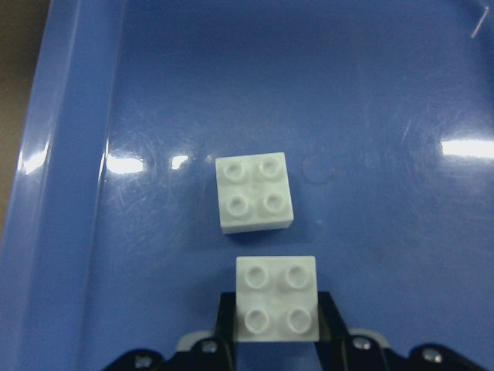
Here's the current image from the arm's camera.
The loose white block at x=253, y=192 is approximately 3.1 cm in width.
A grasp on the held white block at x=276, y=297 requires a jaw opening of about 3.2 cm.
